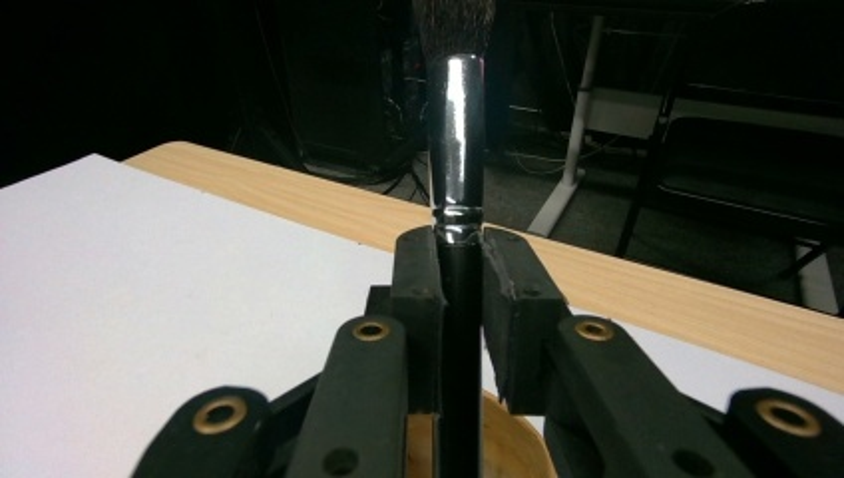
What is the length of the silver ferrule at its widest or tallest, whichever is longer?
37 mm

What width must the gripper clear to close on the silver ferrule?
11 mm

How far is the silver ferrule at (454, 72) to the black makeup brush at (454, 20)?
10 mm

